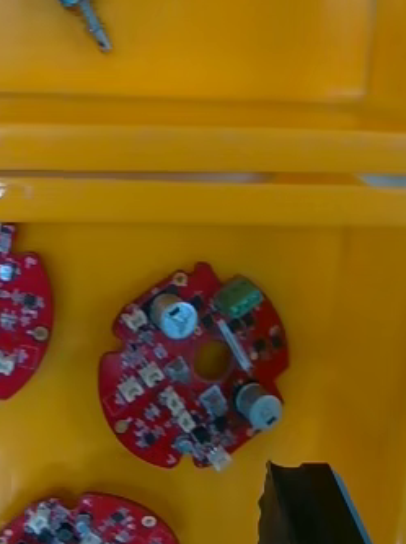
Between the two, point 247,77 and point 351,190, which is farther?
point 247,77

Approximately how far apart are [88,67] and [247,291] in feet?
0.388

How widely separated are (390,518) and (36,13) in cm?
25.0

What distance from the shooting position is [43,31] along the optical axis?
9.47 inches

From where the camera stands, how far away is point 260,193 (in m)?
0.219

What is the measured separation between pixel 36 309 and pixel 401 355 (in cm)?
14.8

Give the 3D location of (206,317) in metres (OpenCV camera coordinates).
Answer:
(0.001, 0.020, 0.294)

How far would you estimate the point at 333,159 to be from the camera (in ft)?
0.725

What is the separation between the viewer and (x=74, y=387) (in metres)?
0.293

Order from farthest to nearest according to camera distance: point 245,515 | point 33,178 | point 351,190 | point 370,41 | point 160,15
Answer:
point 245,515 → point 370,41 → point 160,15 → point 351,190 → point 33,178

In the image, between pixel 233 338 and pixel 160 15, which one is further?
pixel 233 338

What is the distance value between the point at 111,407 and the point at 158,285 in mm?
57

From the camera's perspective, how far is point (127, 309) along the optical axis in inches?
10.90

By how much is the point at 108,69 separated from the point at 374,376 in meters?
0.172

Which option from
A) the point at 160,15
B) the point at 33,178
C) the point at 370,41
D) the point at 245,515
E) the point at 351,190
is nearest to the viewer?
the point at 33,178

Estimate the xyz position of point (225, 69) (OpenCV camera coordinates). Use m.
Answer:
(0.010, -0.085, 0.265)

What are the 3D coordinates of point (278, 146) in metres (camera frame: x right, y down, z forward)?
(0.025, -0.042, 0.215)

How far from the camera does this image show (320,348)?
0.323 meters

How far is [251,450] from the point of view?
330mm

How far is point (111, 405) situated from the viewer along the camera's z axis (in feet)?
0.935

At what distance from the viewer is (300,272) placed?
0.306 meters

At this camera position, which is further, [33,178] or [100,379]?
[100,379]
